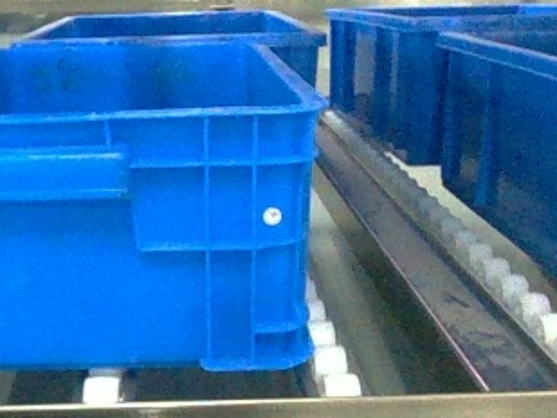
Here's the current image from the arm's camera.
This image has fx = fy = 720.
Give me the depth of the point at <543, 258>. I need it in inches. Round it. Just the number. 25
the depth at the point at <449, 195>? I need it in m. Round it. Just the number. 0.85
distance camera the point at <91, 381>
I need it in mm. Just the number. 429
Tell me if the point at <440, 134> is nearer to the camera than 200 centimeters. Yes.
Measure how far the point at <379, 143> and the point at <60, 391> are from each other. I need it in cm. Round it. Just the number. 61
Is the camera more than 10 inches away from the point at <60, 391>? Yes.
